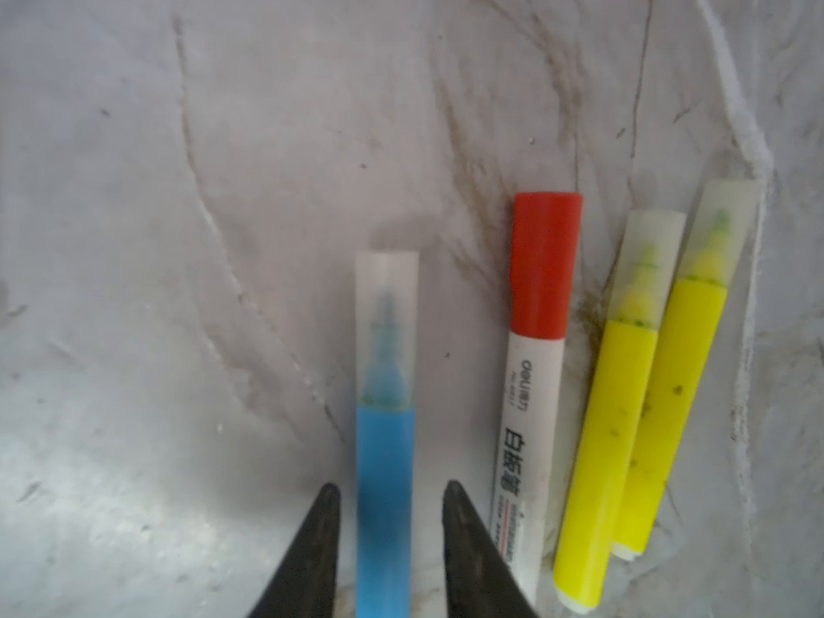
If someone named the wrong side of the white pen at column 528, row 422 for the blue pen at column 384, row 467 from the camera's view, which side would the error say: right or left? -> Right
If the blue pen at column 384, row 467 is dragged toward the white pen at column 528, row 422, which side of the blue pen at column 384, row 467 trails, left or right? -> Left
